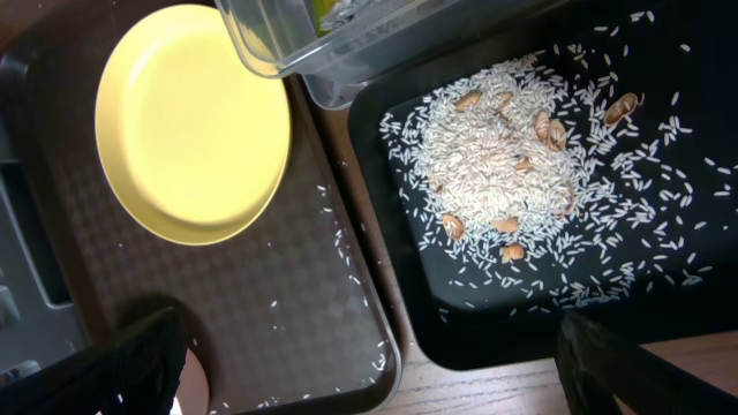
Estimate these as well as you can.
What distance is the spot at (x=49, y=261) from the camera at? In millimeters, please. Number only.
357
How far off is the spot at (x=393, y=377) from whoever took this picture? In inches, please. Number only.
11.2
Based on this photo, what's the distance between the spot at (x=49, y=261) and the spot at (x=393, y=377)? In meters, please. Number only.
0.344
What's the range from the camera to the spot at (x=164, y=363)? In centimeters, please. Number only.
8.7
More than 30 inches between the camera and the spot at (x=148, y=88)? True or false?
false
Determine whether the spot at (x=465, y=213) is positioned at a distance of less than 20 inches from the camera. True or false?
true
